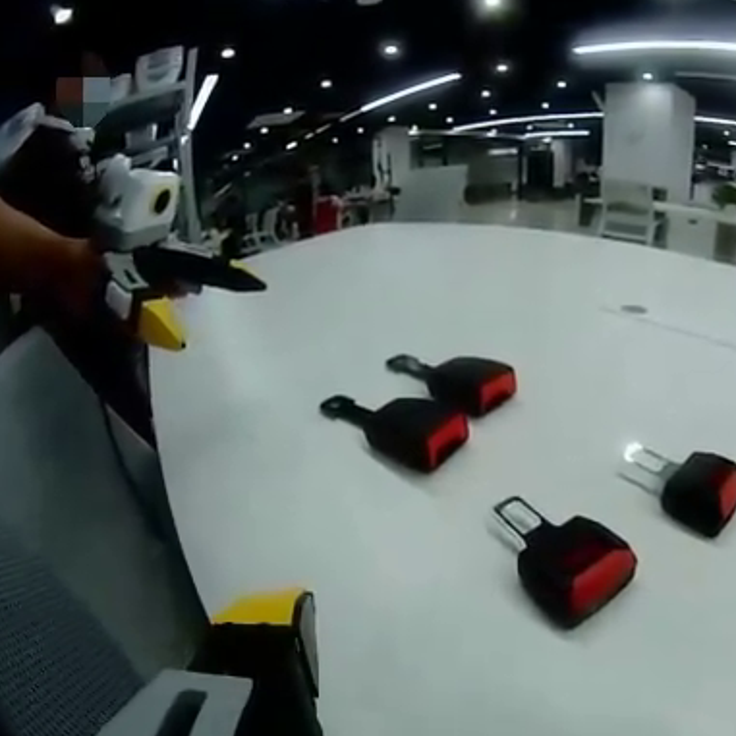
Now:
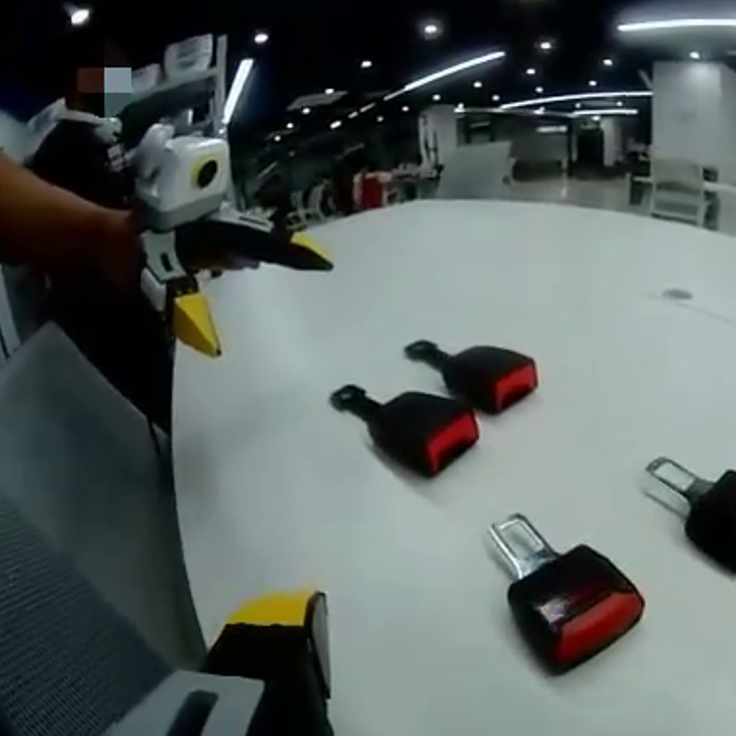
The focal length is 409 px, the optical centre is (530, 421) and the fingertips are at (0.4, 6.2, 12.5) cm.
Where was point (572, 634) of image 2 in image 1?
[581, 586]
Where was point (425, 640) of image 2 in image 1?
[440, 610]
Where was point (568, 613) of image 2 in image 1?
[576, 568]
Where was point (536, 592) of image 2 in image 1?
[544, 555]
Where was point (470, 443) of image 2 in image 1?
[461, 442]
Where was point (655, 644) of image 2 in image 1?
[648, 596]
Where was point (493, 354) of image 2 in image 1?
[474, 364]
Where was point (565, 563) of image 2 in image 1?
[564, 531]
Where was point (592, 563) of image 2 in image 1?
[588, 529]
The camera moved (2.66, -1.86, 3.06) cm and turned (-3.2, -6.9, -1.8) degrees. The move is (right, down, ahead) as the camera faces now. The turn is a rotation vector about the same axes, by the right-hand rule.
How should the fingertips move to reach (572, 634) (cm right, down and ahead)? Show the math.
Match in image 1: (581, 586)
Lens distortion: too large to triangulate
Depth ≈ 15.3 cm
Right of the camera ≈ 1.8 cm
Down from the camera ≈ 8.9 cm
Offset = (right, down, depth) - fingertips = (1.8, 8.9, 15.3) - (0.4, 6.2, 12.5) = (1.4, 2.7, 2.8) cm
Is that point where the fingertips would close? no
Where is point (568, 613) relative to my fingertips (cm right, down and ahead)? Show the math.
Match in image 1: (576, 568)
Lens distortion: too large to triangulate
Depth ≈ 15.9 cm
Right of the camera ≈ 1.6 cm
Down from the camera ≈ 8.1 cm
Offset = (right, down, depth) - fingertips = (1.6, 8.1, 15.9) - (0.4, 6.2, 12.5) = (1.2, 1.9, 3.4) cm
Is that point where the fingertips would close? no
